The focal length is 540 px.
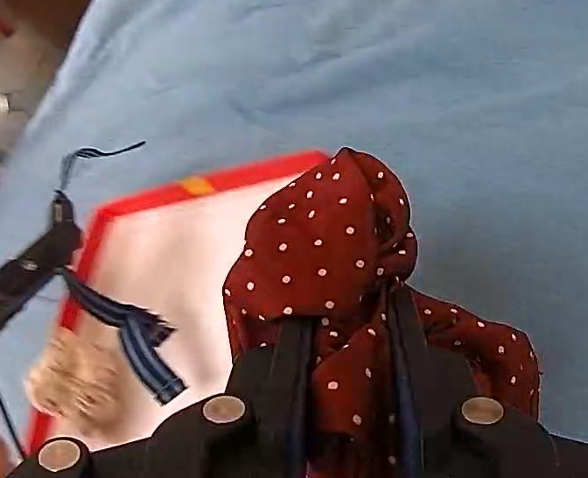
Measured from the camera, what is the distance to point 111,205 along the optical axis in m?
0.48

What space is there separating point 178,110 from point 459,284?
0.36m

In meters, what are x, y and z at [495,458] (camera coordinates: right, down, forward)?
(0.028, 0.032, 0.068)

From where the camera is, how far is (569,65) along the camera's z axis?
11.62 inches

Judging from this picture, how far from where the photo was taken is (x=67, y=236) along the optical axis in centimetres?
28.9

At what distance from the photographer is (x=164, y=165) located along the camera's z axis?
0.50 m

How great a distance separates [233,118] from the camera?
46.6cm

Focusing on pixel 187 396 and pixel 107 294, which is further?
pixel 107 294

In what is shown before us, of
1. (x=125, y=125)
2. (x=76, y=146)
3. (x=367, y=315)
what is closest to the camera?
(x=367, y=315)

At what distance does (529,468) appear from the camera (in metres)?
0.06

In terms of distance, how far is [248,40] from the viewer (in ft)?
1.73

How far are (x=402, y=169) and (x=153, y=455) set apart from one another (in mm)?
296

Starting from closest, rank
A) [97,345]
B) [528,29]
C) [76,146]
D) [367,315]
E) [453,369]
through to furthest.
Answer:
[453,369] → [367,315] → [528,29] → [97,345] → [76,146]

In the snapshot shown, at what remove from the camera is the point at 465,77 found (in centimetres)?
34.2

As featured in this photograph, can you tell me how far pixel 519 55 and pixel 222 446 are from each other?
0.33 m

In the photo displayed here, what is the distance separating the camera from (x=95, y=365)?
386 millimetres

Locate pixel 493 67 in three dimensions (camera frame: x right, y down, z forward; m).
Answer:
(0.134, -0.113, 0.331)

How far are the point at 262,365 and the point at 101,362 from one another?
0.33 m

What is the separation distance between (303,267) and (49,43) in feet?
4.04

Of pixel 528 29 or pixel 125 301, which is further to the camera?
pixel 125 301

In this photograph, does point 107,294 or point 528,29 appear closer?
point 528,29

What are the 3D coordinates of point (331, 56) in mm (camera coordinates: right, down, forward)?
(30, -153, 434)
